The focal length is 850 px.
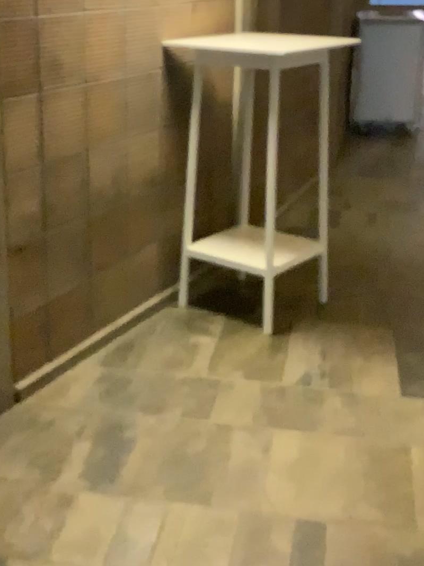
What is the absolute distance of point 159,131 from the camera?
141 inches

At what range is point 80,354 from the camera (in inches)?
129

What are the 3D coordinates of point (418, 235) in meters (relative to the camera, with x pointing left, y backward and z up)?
(-1.14, -4.73, 0.27)

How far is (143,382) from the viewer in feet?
10.4

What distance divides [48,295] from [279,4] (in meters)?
2.23

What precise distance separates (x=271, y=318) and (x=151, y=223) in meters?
0.65

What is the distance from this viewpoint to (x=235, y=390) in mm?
3129

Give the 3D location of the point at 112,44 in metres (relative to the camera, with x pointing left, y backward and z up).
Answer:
(0.37, -3.11, 0.89)

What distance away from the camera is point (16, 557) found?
2.28 meters

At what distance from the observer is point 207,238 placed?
3.81m

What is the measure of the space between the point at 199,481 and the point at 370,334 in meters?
1.25

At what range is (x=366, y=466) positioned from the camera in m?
2.70

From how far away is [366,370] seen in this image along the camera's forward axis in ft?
10.8

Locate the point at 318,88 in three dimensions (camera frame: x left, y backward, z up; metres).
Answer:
(-0.44, -3.47, 0.80)

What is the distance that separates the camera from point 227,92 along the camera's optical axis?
13.2 ft
